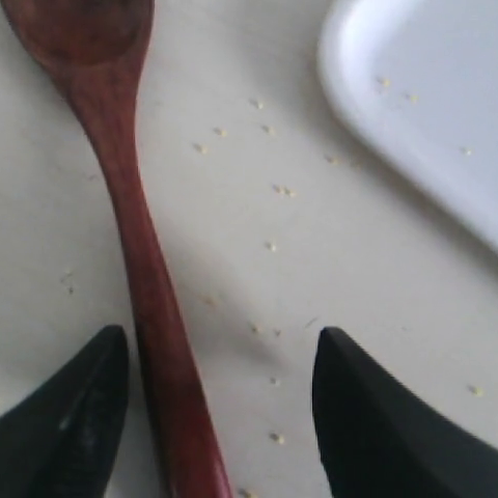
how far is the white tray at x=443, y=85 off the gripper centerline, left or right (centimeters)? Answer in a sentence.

In the left-right direction, the white tray at x=443, y=85 is displaced from the claw by 6.8 cm to the right.

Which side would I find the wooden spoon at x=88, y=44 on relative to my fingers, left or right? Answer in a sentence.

Aligning the TCP with the wooden spoon at x=88, y=44 requires a shift to the left.

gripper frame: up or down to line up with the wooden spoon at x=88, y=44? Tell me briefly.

Move the gripper up.

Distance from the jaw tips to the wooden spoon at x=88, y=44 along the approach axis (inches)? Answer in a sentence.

Depth-wise, along the approach, the wooden spoon at x=88, y=44 lies in front of the fingers by 1.9 in.

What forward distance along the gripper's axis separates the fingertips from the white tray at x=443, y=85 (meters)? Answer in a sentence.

Projected onto the approach axis, the distance from the fingertips to the white tray at x=443, y=85 comes to 0.061 m.

